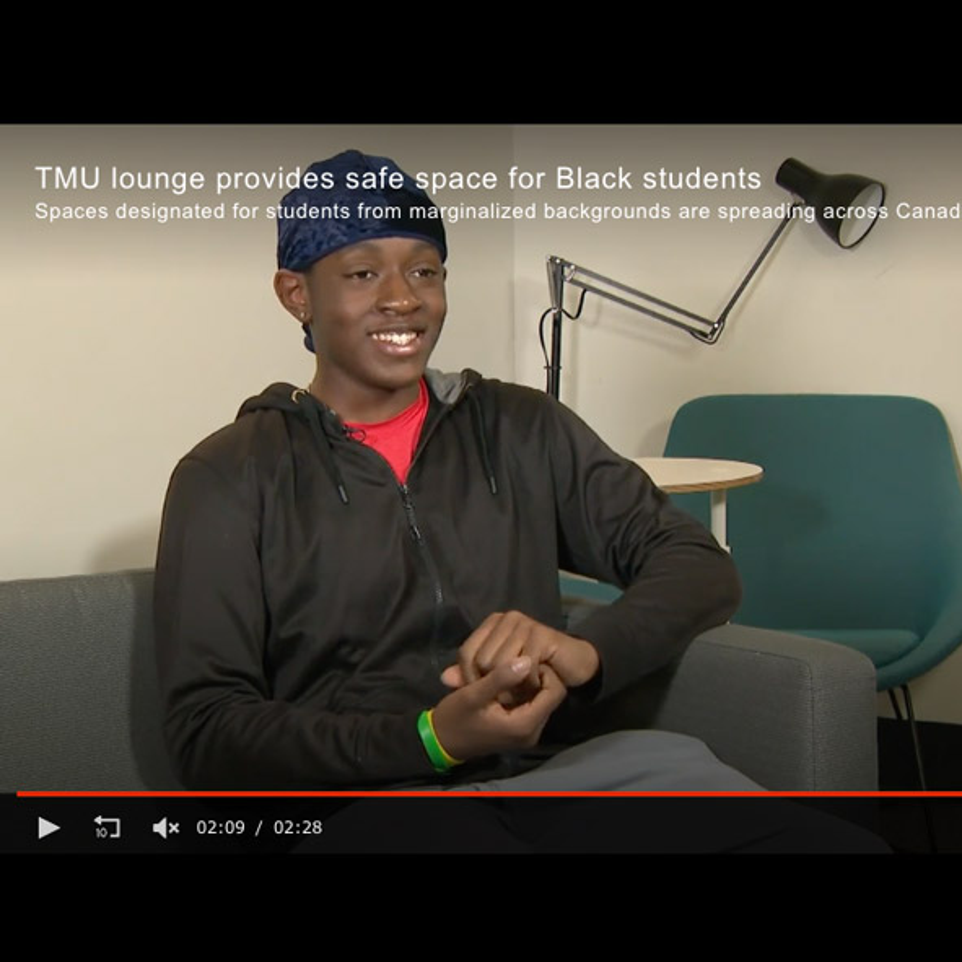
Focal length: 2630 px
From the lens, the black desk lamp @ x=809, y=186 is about 4.24 metres away.
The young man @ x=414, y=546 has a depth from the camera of 3.42 metres.
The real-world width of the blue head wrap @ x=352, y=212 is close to 0.20 metres.
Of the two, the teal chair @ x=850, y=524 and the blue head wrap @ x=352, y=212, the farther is the teal chair.
